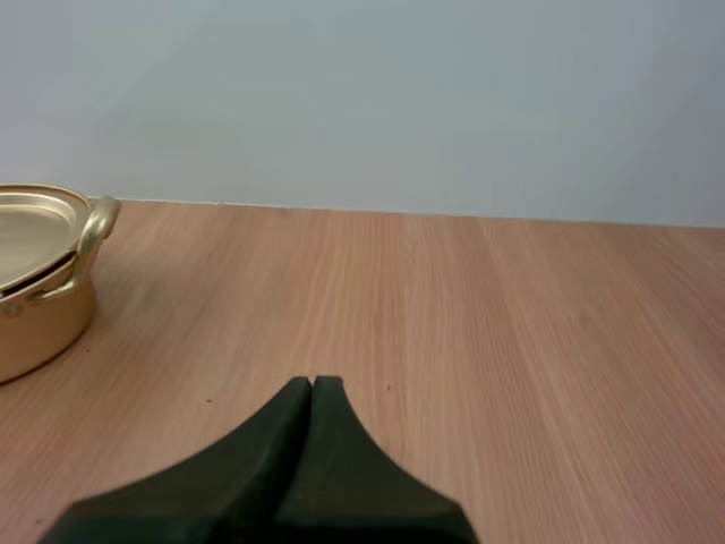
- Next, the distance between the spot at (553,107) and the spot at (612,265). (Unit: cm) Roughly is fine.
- 16 cm.
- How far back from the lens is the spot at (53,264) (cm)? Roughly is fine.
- 26 cm.
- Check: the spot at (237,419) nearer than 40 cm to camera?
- Yep.
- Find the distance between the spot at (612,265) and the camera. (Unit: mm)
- 407 mm.
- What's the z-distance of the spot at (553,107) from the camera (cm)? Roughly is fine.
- 41 cm.
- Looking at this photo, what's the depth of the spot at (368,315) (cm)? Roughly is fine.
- 34 cm.
